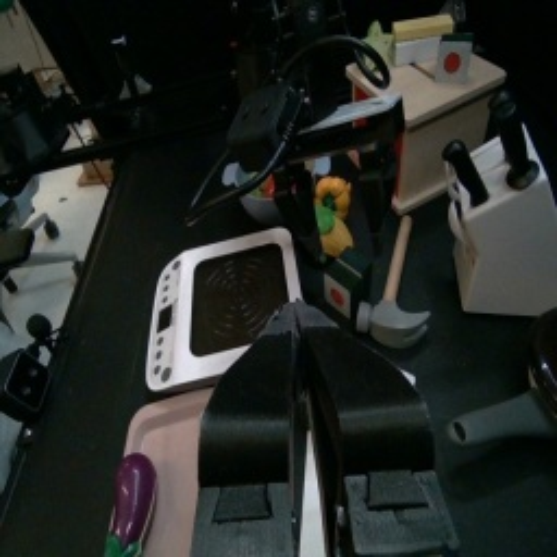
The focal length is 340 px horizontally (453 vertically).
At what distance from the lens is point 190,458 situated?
0.318 m

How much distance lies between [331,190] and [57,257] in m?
1.495

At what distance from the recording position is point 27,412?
35.7 cm

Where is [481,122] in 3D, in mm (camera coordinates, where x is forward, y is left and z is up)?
(448, -267, 153)

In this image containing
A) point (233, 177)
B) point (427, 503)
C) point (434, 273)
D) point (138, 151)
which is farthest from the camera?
point (138, 151)

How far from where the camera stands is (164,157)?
66.7 centimetres

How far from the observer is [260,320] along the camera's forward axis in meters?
0.365

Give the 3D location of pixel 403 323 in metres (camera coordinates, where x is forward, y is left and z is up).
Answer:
(0.339, -0.122, -0.035)

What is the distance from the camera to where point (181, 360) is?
34.9cm

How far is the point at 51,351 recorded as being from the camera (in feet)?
1.375

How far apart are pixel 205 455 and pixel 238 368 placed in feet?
0.075

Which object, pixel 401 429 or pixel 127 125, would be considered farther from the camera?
pixel 127 125

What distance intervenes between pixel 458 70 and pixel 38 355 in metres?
0.563

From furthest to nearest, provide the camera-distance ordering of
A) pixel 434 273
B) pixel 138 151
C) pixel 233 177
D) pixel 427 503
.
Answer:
pixel 138 151
pixel 233 177
pixel 434 273
pixel 427 503

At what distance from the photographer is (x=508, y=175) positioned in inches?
11.21

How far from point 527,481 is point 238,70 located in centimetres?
64.0

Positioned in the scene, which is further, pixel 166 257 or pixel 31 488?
pixel 166 257

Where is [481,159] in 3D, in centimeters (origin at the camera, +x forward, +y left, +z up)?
(31.6, -18.8, 8.2)

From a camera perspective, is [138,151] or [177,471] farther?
[138,151]

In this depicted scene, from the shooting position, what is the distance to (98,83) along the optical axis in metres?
0.782

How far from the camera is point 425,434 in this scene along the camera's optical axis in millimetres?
72

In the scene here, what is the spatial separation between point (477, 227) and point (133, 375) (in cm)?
36.9

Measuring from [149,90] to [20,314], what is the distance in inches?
46.51
